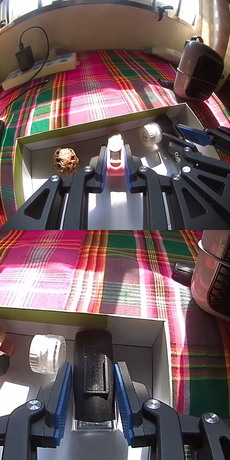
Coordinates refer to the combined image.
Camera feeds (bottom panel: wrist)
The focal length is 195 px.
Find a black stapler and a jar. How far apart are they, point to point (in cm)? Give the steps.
Black stapler: at (94, 375), depth ≈ 10.9 cm
Jar: at (47, 353), depth ≈ 11.5 cm
Offset across the image ≈ 3.1 cm
Depth offset = 11.5 - 10.9 = 0.6 cm
Total distance = √(offset across the image² + depth offset²) = √(3.1² + 0.6²) = 3.2 cm
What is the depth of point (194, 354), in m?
0.14
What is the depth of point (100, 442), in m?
0.10
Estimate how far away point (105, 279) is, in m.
0.19
